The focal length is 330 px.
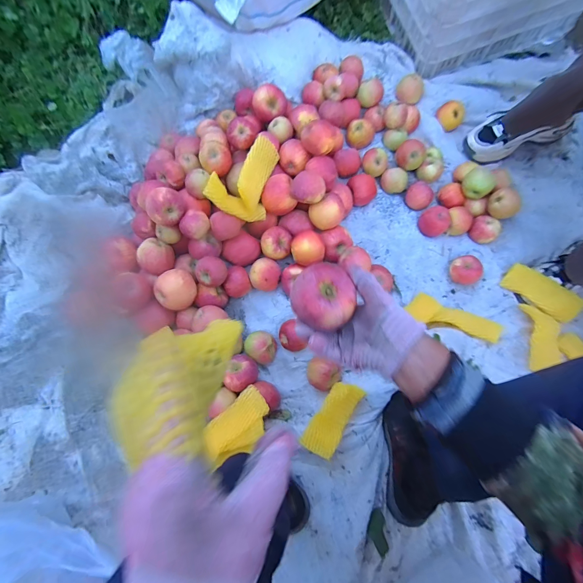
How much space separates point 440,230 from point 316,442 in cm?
54.4

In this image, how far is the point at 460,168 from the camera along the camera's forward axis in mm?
826

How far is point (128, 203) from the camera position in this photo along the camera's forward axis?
0.793 metres

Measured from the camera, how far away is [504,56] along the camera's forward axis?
0.974 meters

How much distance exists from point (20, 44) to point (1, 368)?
0.827 meters

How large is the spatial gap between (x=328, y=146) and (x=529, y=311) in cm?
56.2

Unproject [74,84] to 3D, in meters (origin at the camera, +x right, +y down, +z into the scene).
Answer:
(-0.554, -0.529, 0.833)

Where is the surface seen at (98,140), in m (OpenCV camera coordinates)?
(-0.462, -0.363, 0.782)

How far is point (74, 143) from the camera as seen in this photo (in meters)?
0.767

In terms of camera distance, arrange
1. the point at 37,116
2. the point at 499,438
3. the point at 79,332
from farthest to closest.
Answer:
the point at 37,116 → the point at 79,332 → the point at 499,438

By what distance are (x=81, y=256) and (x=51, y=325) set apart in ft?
0.535

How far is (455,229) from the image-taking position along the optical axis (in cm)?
76.7

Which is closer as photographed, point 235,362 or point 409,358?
point 409,358

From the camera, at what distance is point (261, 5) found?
747 mm

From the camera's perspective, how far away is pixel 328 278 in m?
0.368

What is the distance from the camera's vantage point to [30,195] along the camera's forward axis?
691 millimetres

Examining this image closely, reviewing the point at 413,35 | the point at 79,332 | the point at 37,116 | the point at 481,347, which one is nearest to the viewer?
the point at 481,347

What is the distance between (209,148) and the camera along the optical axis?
0.665 metres

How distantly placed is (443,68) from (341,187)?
0.518 meters

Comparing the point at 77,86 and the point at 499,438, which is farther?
the point at 77,86

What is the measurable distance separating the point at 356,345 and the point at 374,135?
2.154ft

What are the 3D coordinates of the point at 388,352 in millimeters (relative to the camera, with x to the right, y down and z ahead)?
(101, 63, 339)
